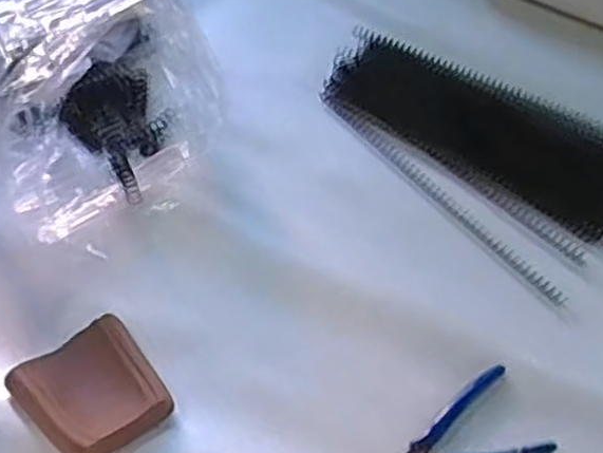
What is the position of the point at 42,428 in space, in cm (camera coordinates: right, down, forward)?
(-17.6, 13.7, 53.3)

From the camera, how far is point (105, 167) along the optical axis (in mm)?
667

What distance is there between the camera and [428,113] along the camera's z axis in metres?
0.722

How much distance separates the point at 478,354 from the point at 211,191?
25.7 cm

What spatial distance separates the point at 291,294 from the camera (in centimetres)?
63.8

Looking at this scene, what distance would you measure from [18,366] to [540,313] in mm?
398

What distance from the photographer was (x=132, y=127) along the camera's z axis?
27.47 inches

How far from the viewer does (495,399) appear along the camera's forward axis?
1.915 ft

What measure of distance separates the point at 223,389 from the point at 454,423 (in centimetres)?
17.0

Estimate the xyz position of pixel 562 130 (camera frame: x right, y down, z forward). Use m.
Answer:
(0.235, -0.087, 0.713)

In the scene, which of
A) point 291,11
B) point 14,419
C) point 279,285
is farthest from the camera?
point 291,11

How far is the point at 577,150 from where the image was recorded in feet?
2.310

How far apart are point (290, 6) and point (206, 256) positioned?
0.296 metres

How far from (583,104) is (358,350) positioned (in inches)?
15.39

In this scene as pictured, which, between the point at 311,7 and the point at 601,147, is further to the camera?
the point at 311,7

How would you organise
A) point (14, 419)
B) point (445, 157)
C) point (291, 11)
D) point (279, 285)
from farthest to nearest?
1. point (291, 11)
2. point (445, 157)
3. point (279, 285)
4. point (14, 419)

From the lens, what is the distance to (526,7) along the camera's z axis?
827 mm

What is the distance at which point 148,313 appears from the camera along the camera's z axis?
60.7 cm

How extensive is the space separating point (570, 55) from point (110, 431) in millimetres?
581

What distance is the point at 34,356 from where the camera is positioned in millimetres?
573

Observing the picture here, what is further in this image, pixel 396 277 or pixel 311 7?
pixel 311 7

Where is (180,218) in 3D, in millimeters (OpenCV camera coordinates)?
(-102, -7, 657)

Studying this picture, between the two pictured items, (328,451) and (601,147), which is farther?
(601,147)
